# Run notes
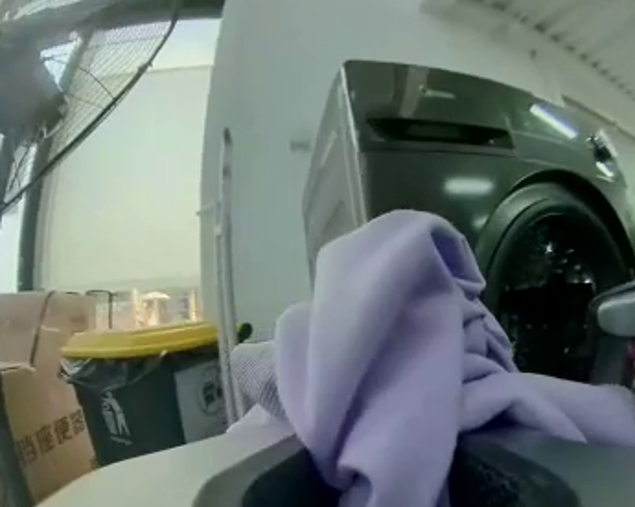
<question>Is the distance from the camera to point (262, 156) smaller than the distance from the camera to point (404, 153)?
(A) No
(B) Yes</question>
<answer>(A) No</answer>
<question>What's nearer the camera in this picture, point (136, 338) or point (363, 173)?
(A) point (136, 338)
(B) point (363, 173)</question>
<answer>(B) point (363, 173)</answer>
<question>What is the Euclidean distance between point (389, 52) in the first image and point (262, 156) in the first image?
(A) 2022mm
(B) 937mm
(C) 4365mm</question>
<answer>(B) 937mm</answer>
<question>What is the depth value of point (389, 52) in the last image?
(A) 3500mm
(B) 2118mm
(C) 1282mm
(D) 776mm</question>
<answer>(C) 1282mm</answer>
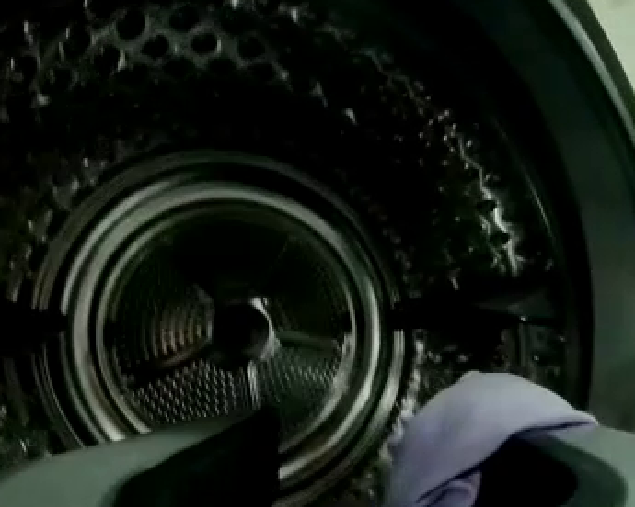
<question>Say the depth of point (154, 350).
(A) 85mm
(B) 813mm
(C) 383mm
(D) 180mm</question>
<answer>(C) 383mm</answer>
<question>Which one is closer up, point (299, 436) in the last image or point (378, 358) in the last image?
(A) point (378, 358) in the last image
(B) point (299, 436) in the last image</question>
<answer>(B) point (299, 436) in the last image</answer>
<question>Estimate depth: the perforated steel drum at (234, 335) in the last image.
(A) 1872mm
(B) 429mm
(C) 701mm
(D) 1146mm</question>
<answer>(B) 429mm</answer>
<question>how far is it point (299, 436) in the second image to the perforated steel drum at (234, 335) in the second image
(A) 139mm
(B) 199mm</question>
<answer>(B) 199mm</answer>
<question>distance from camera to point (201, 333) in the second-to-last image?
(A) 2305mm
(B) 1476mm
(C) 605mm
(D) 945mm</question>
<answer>(C) 605mm</answer>
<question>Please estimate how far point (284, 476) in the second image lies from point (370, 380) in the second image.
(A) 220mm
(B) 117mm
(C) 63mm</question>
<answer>(A) 220mm</answer>
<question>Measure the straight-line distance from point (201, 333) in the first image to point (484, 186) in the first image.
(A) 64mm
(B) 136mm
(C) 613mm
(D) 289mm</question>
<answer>(C) 613mm</answer>
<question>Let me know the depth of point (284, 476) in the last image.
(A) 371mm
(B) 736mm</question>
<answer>(A) 371mm</answer>
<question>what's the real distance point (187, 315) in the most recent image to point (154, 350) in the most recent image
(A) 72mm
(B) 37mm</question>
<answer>(A) 72mm</answer>
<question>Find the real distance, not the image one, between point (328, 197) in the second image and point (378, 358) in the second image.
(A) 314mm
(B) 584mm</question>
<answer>(A) 314mm</answer>
